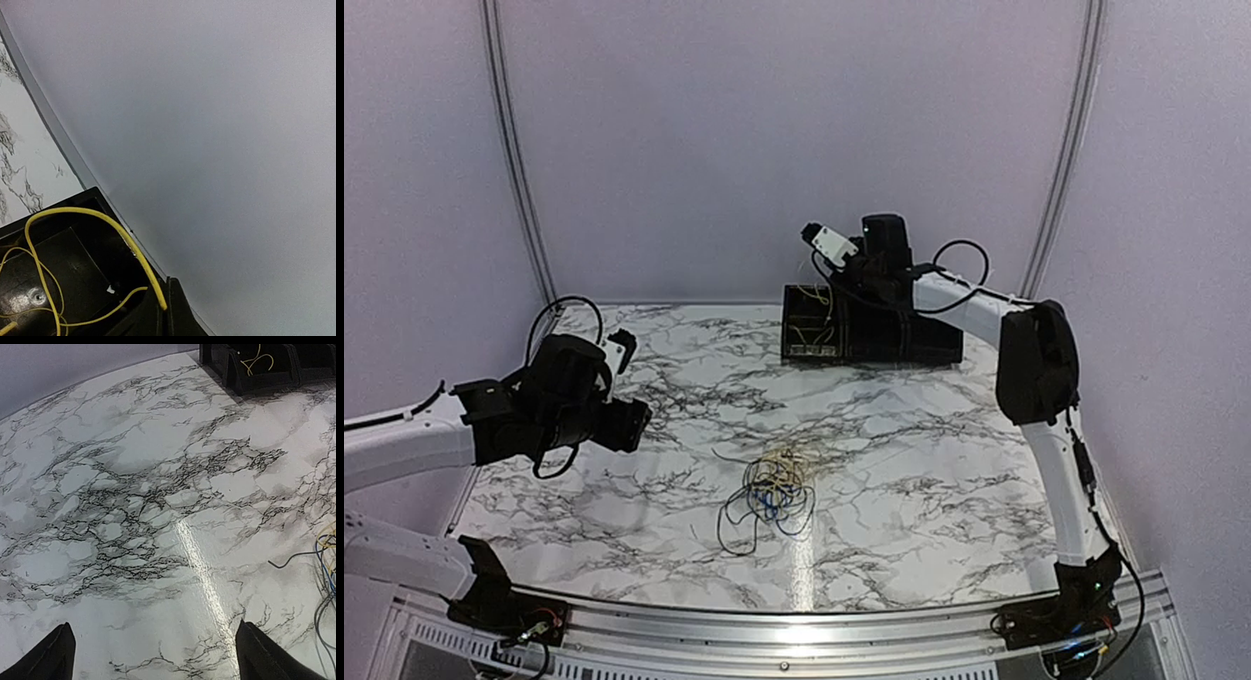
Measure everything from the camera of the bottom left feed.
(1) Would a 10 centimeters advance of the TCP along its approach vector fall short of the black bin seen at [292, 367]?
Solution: yes
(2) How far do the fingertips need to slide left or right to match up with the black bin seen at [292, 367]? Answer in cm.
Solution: right: 23.1
